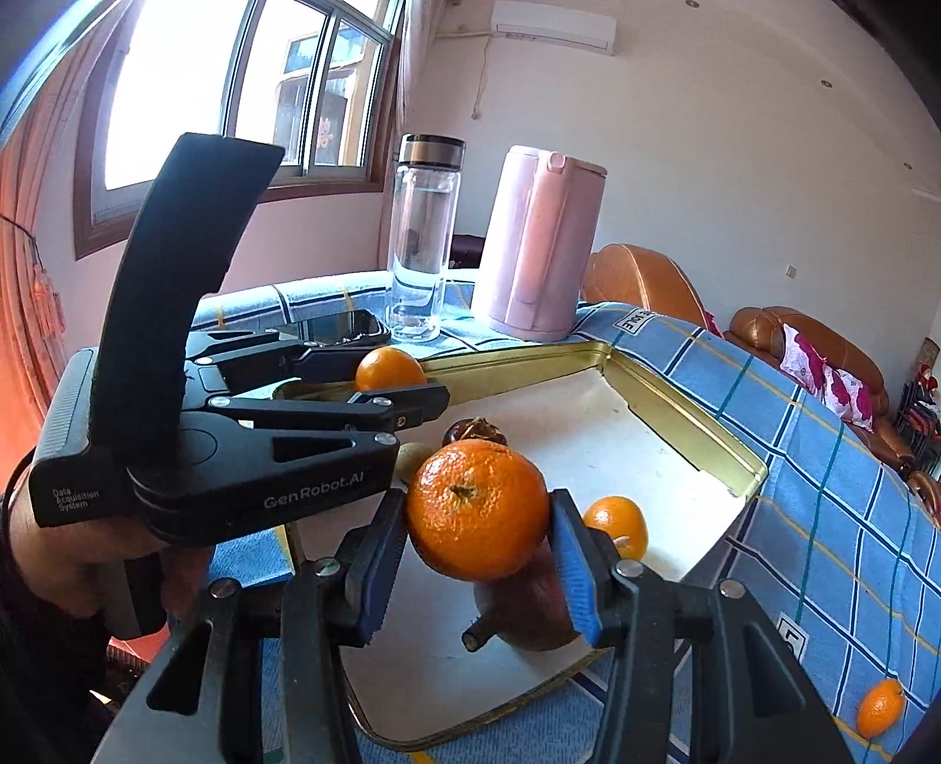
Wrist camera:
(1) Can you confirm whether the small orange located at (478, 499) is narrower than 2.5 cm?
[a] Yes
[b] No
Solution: [b] No
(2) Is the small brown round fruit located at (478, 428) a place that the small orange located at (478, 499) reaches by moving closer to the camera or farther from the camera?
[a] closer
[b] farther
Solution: [b] farther
